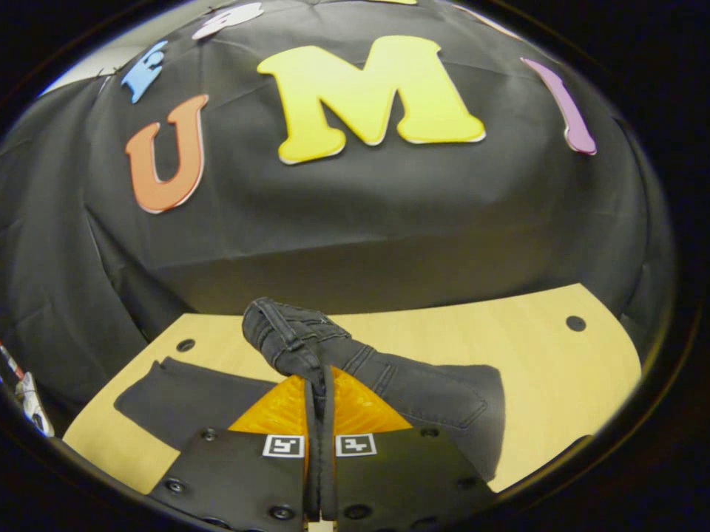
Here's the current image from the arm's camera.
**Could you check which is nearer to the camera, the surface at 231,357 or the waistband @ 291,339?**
waistband @ 291,339

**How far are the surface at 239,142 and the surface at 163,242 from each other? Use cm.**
35.9

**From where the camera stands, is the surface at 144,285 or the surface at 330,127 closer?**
surface at 330,127

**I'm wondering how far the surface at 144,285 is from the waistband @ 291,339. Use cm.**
75.4

